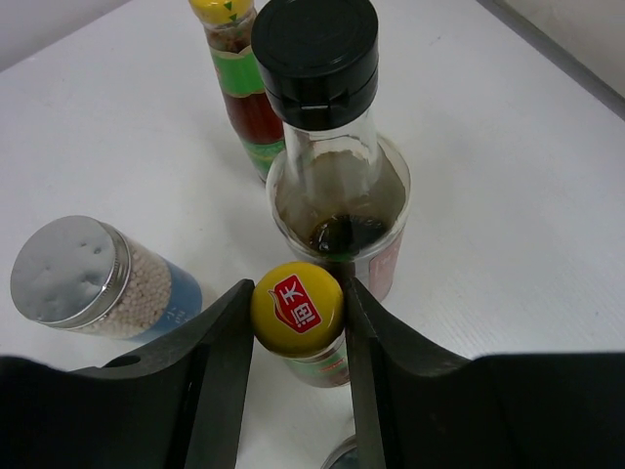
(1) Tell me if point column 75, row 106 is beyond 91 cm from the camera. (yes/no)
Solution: No.
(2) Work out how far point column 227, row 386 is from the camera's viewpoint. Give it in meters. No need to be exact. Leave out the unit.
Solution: 0.09
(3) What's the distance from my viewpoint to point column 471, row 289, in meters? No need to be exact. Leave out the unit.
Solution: 0.30
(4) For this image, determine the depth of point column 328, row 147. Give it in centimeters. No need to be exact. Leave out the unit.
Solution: 12
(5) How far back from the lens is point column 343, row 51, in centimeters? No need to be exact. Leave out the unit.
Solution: 9
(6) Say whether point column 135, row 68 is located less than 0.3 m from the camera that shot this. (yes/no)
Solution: No.
